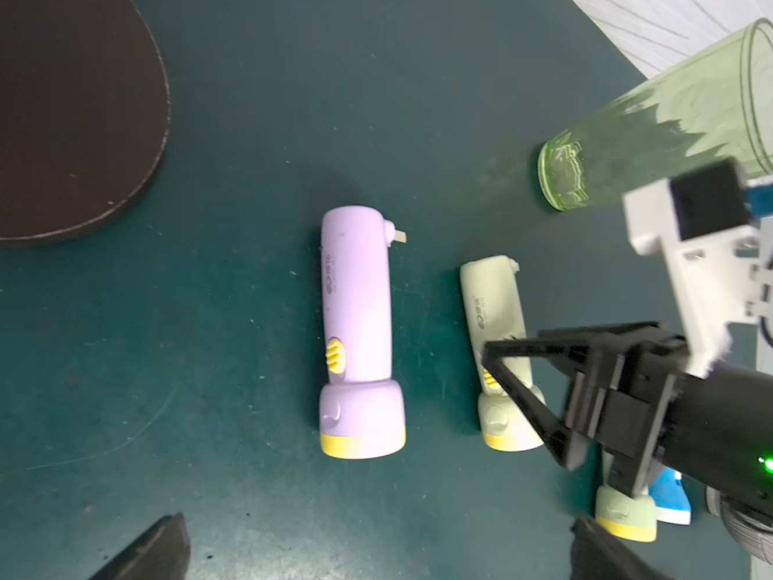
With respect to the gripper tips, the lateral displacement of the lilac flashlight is 0.011 metres left.
